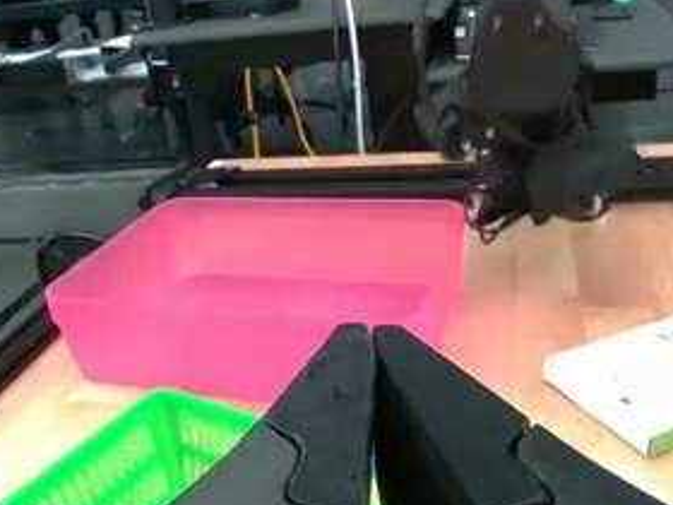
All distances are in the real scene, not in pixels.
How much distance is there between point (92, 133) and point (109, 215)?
0.656 meters

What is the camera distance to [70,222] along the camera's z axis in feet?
10.234

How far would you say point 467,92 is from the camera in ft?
1.619

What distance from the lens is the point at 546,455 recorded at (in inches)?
2.71

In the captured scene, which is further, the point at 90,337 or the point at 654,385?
the point at 90,337

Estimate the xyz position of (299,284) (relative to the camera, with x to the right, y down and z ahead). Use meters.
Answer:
(-0.031, 0.026, 0.625)

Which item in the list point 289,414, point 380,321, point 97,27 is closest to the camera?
point 289,414

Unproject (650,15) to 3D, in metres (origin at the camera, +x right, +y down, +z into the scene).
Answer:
(0.487, -0.369, 1.220)

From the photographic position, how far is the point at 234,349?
0.470m

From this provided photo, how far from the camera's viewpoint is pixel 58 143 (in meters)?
3.622

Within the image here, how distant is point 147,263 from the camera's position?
2.011 ft

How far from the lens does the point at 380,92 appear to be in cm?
106.0

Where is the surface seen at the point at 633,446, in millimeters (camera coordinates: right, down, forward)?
(153, 100, 414)

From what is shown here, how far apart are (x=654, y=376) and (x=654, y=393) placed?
17 millimetres

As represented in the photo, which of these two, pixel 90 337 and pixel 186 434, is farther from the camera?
pixel 90 337

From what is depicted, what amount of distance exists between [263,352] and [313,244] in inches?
6.83

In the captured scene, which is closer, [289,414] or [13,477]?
[289,414]

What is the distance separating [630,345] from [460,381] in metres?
0.428

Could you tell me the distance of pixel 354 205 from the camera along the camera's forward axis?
60.2 centimetres

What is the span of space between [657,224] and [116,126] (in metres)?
3.228

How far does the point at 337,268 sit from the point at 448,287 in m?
0.131

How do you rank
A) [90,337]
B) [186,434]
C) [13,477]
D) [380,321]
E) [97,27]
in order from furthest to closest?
[97,27] > [380,321] > [90,337] > [13,477] > [186,434]

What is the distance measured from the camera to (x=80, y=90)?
196.3 centimetres
